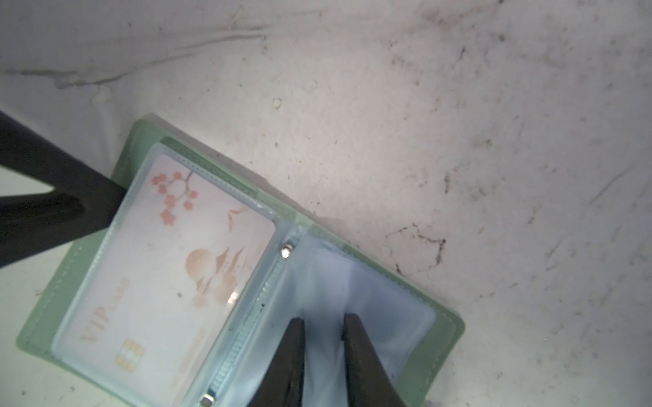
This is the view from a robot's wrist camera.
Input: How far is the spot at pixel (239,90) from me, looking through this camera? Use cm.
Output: 9.6 centimetres from the camera.
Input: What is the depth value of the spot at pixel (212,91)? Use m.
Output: 0.096 metres or so.
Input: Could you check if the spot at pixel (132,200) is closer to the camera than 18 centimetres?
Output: yep
